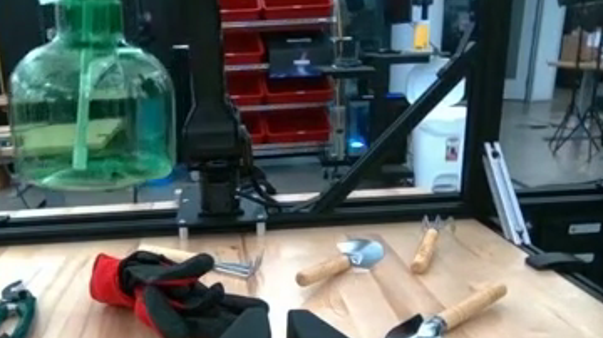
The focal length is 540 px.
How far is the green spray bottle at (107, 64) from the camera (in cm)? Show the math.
Physical size ≈ 7.1 cm
Endpoints: (19, 64), (159, 64)
Apparent size = 159 - 19 = 140 px
Depth = focal length * physical size / apparent size = 540 * 7.1 / 140 = 27.4 cm
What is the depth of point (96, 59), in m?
0.269
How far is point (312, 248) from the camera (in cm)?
69.3
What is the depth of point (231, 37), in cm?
460.9
